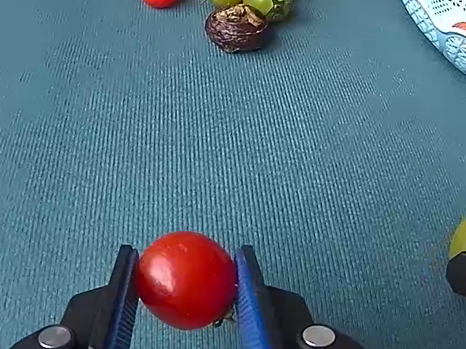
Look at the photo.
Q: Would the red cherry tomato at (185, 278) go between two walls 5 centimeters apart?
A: yes
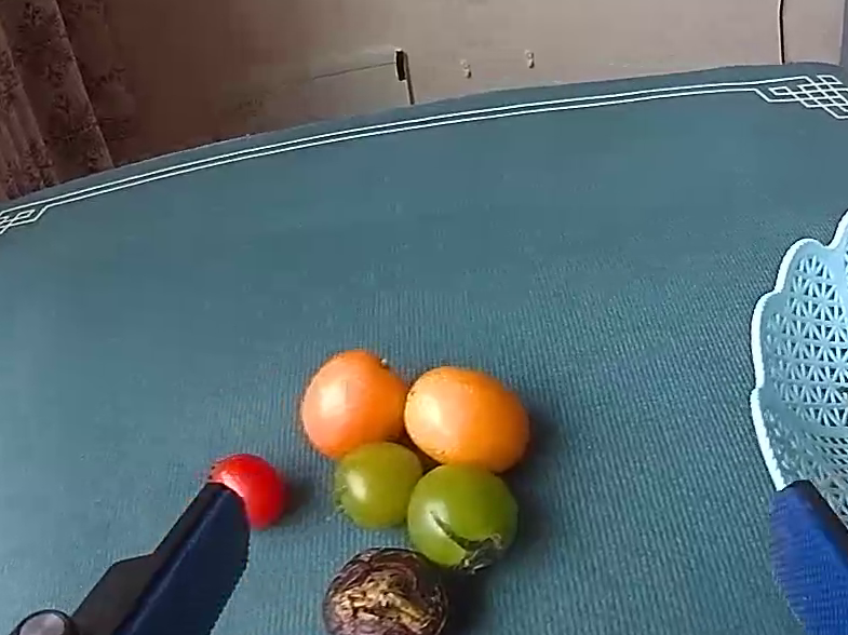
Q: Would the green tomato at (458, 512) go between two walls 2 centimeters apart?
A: no
